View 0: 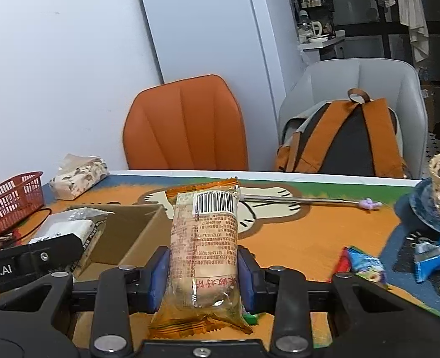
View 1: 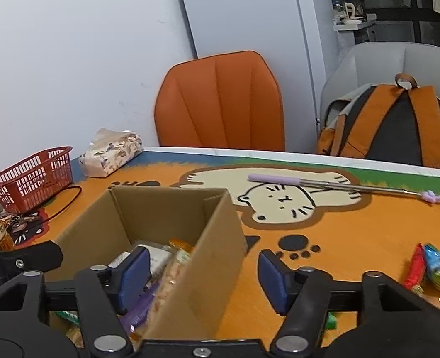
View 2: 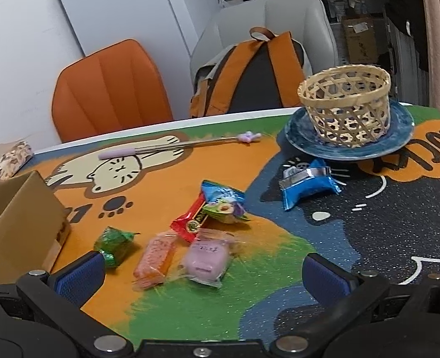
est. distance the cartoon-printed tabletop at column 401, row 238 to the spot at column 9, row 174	82.0 cm
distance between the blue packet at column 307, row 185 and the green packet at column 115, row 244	20.2 cm
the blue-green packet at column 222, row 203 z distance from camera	30.0 cm
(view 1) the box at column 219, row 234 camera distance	26.5 cm
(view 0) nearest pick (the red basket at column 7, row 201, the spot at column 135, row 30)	The red basket at column 7, row 201
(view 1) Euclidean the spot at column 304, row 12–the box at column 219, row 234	97.1 cm
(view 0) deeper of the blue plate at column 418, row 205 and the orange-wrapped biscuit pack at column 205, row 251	The blue plate
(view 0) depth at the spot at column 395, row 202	41.5 cm
